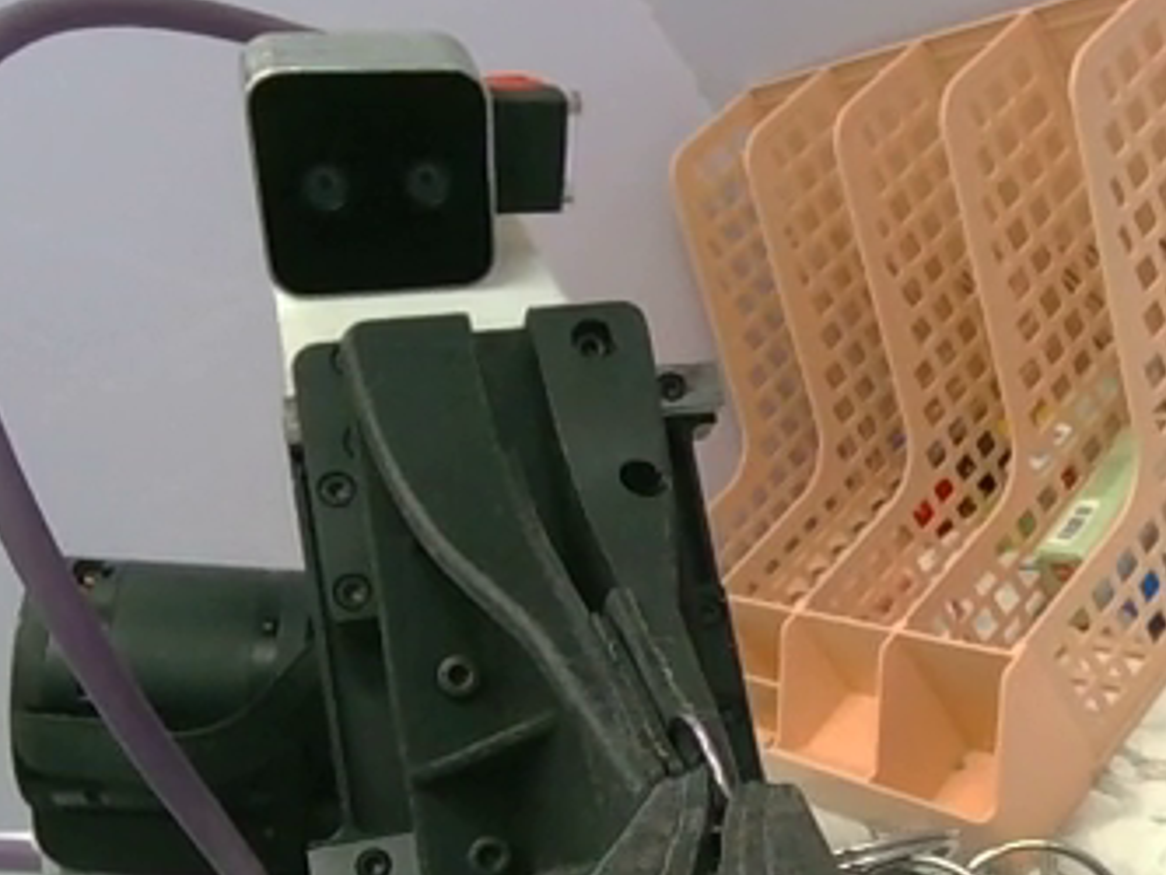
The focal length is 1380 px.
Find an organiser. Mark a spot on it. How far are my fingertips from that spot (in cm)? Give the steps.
Where the fingertips would meet: pixel (724, 806), depth ≈ 14.9 cm
Organiser: pixel (1017, 351), depth ≈ 70.5 cm
Ahead = object depth - fingertip depth = 70.5 - 14.9 = 55.6 cm
Right of the fingertips ≈ 12.4 cm
Down from the fingertips ≈ -16.4 cm
Total distance = √(ahead² + right² + down²) = √(55.6² + 12.4² + (-16.4)²) = 59.3 cm
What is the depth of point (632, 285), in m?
0.873
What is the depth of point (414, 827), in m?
0.217
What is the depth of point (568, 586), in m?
0.199
